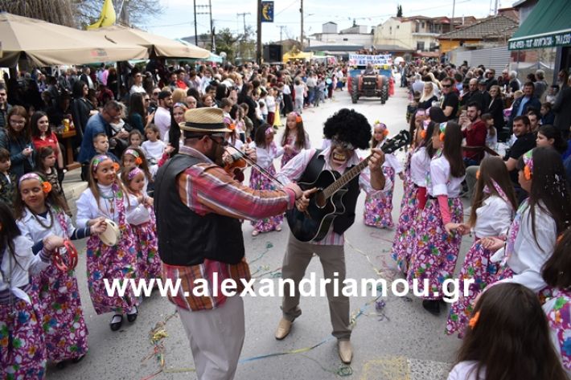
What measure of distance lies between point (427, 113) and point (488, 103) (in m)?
4.75

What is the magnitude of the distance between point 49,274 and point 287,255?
1868 mm

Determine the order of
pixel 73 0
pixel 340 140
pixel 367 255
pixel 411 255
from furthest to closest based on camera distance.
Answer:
pixel 73 0, pixel 367 255, pixel 411 255, pixel 340 140

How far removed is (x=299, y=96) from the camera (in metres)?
19.1

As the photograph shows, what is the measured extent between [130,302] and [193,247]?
194cm

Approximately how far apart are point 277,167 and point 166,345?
6246 mm

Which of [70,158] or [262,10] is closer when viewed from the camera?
[70,158]

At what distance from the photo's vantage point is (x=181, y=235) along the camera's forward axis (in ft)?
7.89

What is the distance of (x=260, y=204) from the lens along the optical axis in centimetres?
231

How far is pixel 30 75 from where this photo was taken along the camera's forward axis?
15.9 metres

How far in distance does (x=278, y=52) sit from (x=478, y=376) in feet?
87.2

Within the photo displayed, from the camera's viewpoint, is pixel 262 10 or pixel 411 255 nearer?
pixel 411 255

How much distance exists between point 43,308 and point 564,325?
3428 mm

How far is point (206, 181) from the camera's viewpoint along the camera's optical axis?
226cm

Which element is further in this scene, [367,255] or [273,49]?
[273,49]

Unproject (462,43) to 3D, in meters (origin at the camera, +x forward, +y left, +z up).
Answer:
(37.47, -15.42, 12.79)

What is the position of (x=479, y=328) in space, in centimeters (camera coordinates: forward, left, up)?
(171, -78, -55)

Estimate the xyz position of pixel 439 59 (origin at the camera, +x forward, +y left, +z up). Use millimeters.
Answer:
(43625, -15663, 13332)

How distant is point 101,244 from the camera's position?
3.75 meters

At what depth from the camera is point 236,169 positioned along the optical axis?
301 cm

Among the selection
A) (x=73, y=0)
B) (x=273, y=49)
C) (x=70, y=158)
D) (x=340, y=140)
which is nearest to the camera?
(x=340, y=140)

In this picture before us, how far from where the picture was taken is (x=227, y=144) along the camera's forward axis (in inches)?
104

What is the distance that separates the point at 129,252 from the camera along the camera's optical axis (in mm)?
3926
